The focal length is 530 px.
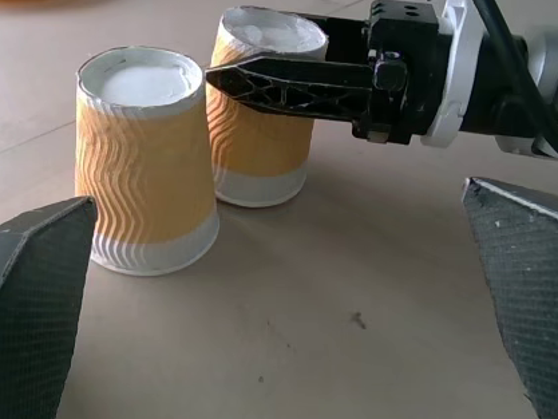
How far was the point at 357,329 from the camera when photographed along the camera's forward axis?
9.19 inches

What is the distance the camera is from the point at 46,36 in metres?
0.403

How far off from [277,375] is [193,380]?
33 millimetres

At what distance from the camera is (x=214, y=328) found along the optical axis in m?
0.224

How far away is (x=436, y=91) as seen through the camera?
22.2cm

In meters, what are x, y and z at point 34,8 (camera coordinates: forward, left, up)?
(0.441, 0.216, 0.178)

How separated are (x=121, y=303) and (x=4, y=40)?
0.280m

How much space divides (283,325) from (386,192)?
11.3 cm

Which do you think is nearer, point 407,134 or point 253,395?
point 253,395

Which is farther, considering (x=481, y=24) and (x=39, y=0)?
(x=39, y=0)

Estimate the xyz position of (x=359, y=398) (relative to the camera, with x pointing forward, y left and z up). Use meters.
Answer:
(0.210, -0.031, -0.072)

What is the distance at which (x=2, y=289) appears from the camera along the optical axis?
0.208 ft

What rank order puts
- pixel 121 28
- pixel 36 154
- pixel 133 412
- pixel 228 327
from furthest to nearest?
1. pixel 121 28
2. pixel 36 154
3. pixel 228 327
4. pixel 133 412

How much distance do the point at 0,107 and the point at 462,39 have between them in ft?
0.901

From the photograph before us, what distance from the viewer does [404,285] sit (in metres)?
0.254

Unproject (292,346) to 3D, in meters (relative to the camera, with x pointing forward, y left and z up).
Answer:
(0.223, -0.005, -0.056)

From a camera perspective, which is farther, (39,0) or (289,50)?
(39,0)

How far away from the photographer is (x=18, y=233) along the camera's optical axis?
72 mm

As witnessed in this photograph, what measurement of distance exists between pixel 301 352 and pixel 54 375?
0.155 meters

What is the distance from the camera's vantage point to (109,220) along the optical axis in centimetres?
22.7

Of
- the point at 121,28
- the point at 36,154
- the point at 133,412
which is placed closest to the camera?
the point at 133,412

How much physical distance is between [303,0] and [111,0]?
0.188 metres

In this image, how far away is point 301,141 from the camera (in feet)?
0.903
